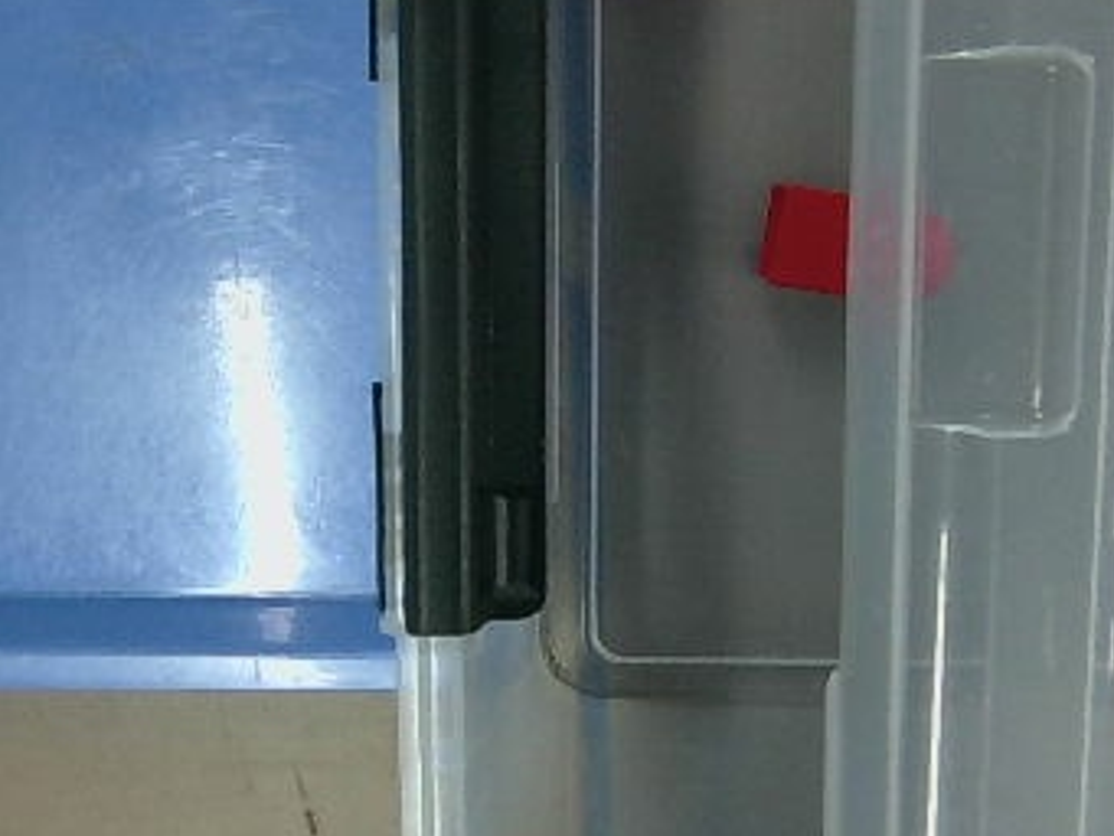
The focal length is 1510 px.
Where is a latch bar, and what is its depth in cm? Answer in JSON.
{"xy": [465, 210], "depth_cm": 33.0}
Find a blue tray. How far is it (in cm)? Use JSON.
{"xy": [21, 177], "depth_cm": 49.7}
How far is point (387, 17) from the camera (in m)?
0.33
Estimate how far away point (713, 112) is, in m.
0.49
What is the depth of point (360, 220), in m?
0.50
